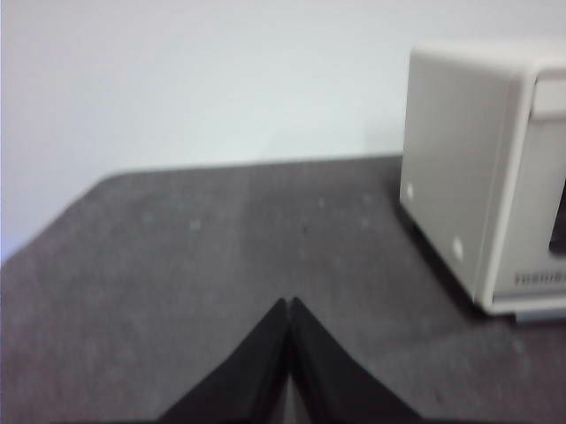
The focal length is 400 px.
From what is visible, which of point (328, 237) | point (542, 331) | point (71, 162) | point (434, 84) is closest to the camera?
point (542, 331)

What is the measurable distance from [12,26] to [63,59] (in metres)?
0.084

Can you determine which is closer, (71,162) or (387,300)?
(387,300)

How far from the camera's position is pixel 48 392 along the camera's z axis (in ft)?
0.949

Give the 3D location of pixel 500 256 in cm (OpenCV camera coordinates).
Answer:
(14.6, 3.0, 27.8)

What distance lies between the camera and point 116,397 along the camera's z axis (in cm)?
28.3

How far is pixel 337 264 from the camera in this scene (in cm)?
41.9

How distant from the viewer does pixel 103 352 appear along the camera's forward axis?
32.4 cm

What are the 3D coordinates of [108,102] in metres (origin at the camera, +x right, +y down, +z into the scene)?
(-0.305, -0.186, 0.679)

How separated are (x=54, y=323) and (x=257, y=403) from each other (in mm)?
354

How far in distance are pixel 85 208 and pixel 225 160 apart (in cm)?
24.7

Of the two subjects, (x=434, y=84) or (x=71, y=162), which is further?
(x=71, y=162)

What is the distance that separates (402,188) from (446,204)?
0.124 meters

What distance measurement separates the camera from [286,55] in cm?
66.3

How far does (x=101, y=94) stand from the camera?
0.674 metres

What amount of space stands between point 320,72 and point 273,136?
135mm

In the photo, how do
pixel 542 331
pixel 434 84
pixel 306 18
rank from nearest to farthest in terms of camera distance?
pixel 542 331
pixel 434 84
pixel 306 18

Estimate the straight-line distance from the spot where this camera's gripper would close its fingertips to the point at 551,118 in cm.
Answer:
20.6

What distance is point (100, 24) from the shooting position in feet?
2.065

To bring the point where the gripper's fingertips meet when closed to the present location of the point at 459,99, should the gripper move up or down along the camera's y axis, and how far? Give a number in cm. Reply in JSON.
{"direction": "up", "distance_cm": 11.5}

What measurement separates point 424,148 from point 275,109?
0.370 m

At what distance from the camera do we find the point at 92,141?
706 millimetres

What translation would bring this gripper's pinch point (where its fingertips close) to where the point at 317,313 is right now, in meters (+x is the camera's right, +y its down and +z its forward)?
(0.024, 0.058, 0.227)

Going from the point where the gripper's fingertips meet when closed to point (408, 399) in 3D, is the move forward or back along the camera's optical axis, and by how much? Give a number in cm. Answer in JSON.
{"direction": "forward", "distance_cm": 14.4}

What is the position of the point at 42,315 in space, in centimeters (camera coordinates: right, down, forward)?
(-22.6, 9.5, 37.0)

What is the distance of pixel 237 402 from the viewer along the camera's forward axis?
7.2cm

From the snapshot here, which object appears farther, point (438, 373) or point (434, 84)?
point (434, 84)
